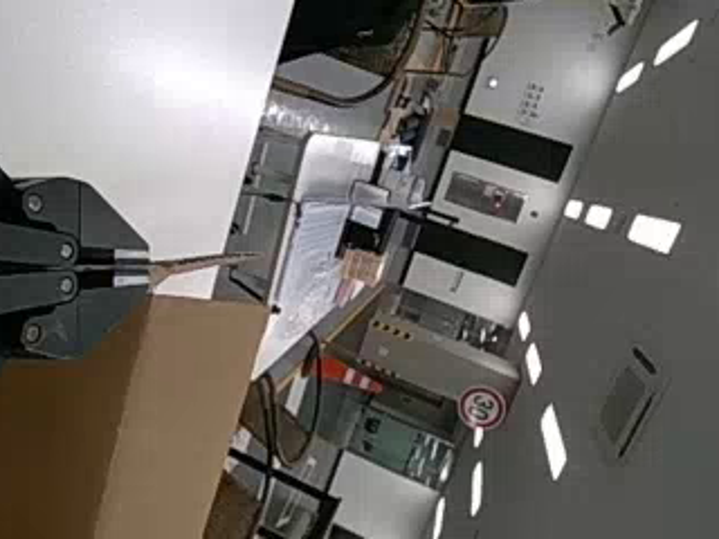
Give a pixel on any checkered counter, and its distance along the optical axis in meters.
Checkered counter not found.
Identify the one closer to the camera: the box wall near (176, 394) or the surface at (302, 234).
box wall near (176, 394)
